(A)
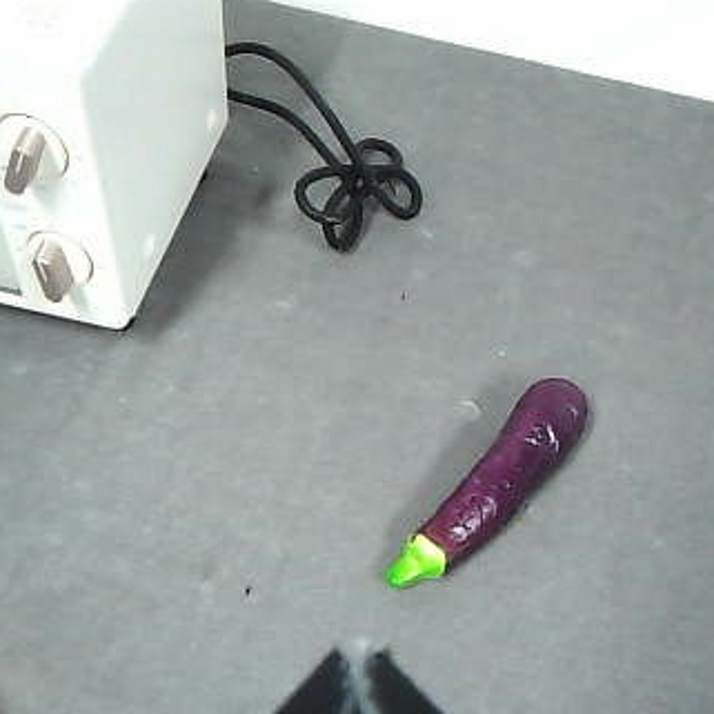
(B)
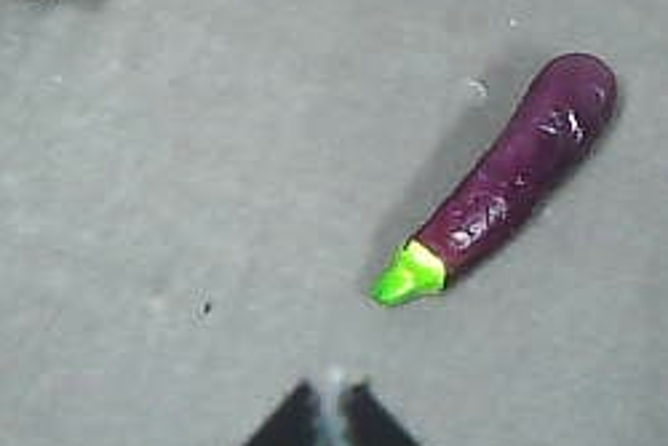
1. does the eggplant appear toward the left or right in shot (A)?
right
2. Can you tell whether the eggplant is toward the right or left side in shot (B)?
right
